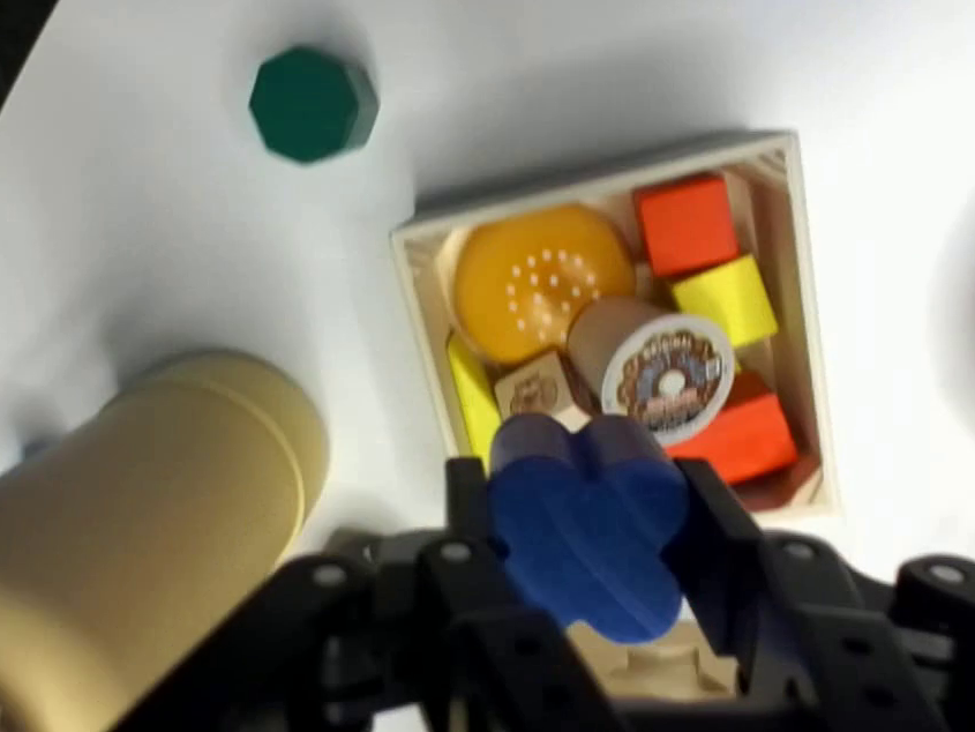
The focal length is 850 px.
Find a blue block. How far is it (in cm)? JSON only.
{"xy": [598, 547], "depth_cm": 15.5}
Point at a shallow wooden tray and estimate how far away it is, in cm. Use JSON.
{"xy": [804, 346], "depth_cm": 28.5}
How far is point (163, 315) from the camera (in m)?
0.37
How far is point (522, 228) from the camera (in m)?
0.32
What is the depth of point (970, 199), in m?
0.32
